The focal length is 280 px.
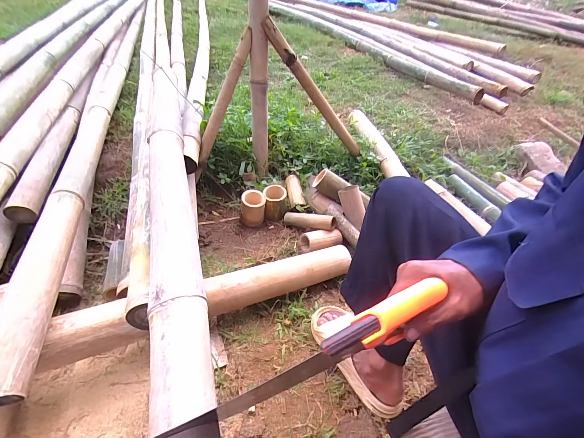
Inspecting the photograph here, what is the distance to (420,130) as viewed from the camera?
1.287 meters

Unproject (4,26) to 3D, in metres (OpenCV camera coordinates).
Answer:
(-1.786, -1.195, 1.798)

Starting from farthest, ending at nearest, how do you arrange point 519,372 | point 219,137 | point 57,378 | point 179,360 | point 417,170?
point 417,170 > point 219,137 > point 57,378 > point 179,360 > point 519,372

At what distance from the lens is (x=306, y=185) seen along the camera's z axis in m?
1.044

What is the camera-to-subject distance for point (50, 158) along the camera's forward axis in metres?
0.900

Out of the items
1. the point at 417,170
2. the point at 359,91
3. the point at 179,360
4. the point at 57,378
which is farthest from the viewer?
the point at 359,91

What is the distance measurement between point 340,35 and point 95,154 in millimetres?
1920

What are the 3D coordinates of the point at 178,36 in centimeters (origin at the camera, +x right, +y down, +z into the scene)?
(-80.9, -130.2, 203.8)

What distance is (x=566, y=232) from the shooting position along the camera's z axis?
8.82 inches

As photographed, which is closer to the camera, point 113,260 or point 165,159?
point 165,159

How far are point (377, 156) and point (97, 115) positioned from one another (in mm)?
1037

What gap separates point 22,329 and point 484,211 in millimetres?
1285

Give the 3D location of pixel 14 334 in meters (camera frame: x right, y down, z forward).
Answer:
(-0.406, 0.170, 0.419)

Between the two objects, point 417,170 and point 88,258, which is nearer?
point 88,258

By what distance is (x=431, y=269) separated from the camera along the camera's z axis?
30.9cm

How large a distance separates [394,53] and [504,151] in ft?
3.210

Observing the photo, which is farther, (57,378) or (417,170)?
(417,170)

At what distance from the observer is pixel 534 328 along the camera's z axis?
23.2 centimetres

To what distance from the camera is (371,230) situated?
53.5 cm

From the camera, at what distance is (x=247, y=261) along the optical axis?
80.7 cm

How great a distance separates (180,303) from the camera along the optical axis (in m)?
0.418

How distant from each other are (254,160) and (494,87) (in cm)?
148.1

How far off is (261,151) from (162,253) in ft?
2.123
